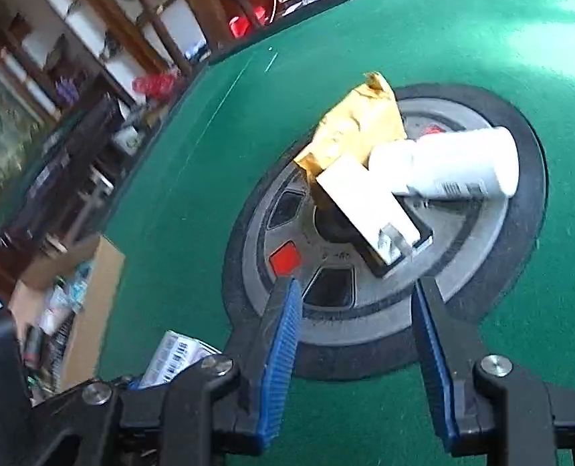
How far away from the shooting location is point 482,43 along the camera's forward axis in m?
0.283

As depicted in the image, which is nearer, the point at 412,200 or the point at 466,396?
the point at 466,396

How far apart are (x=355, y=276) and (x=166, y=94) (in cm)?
268.6

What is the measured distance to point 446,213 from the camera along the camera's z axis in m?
0.214

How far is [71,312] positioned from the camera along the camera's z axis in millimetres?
338

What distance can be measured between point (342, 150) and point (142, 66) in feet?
10.093

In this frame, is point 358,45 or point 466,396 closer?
point 466,396

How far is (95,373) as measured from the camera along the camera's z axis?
0.338 meters

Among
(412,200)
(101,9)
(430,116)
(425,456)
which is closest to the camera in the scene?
(425,456)

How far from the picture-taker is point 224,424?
71 millimetres

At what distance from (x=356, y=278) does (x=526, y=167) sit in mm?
114

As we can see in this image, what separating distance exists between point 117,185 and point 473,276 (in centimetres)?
56.4

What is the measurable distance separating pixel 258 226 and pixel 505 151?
193 millimetres

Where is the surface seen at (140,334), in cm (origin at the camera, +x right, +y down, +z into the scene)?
(-12.8, 8.8, 33.3)

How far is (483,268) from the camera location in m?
0.182

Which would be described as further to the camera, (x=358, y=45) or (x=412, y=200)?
(x=358, y=45)

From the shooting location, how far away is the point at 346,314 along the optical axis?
0.719 ft

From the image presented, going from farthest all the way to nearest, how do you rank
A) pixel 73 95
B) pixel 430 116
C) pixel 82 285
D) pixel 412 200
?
pixel 73 95 → pixel 82 285 → pixel 430 116 → pixel 412 200

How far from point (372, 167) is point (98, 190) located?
2.115m

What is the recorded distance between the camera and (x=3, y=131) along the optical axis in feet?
8.758

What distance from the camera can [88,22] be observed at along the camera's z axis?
8.539 feet

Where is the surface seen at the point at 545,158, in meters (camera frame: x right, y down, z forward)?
(0.141, -0.038, 0.191)

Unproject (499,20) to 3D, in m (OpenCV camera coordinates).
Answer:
(0.180, -0.183, 0.287)
